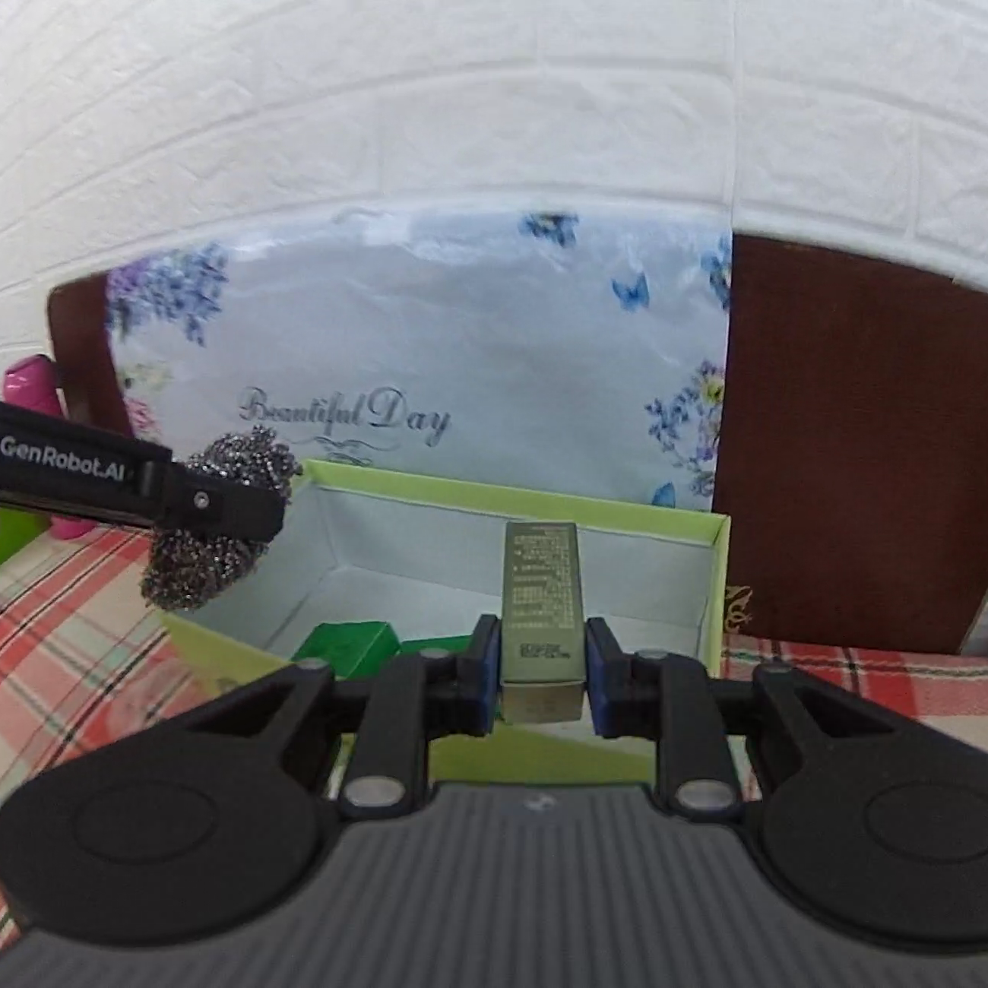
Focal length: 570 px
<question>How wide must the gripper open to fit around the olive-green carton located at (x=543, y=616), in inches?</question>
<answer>Just about 0.8 inches.</answer>
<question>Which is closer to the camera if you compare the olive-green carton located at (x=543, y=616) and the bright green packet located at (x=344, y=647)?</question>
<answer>The olive-green carton is closer.</answer>
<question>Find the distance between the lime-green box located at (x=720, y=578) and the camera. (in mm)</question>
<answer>Its depth is about 258 millimeters.</answer>
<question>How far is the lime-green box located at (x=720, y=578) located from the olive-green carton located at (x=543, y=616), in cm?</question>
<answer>Estimated: 14.9 centimeters.</answer>
